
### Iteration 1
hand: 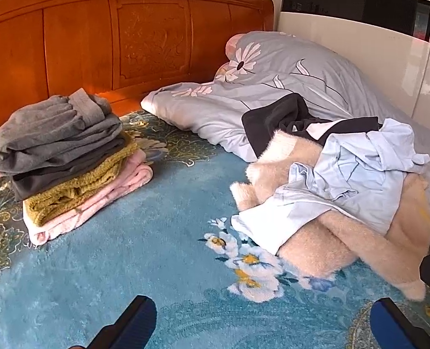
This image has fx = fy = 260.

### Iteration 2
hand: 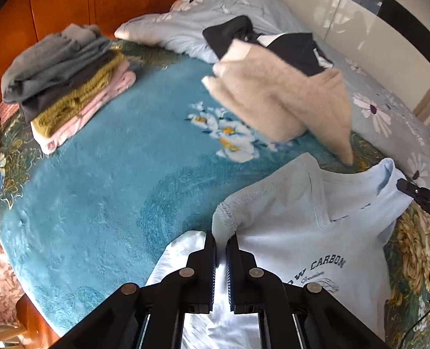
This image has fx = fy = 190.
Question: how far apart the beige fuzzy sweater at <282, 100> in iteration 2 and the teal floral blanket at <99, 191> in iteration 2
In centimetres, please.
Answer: ~37.3 centimetres

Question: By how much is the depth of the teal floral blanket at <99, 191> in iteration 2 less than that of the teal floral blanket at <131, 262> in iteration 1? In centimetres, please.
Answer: 11.1 centimetres

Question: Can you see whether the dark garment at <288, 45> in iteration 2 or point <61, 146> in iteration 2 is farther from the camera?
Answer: the dark garment at <288, 45> in iteration 2

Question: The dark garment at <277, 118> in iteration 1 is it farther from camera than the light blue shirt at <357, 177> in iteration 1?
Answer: yes

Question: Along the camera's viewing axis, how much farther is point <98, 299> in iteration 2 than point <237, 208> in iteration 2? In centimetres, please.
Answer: ~5.5 centimetres

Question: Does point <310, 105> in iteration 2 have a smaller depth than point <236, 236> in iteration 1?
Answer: yes

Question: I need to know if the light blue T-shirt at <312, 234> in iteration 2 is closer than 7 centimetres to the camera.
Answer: no

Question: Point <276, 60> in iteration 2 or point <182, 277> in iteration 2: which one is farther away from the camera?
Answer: point <276, 60> in iteration 2

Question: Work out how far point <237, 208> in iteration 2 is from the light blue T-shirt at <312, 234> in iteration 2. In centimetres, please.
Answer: ~8.5 centimetres

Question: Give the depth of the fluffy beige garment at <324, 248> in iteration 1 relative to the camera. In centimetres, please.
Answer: ~33.8 centimetres

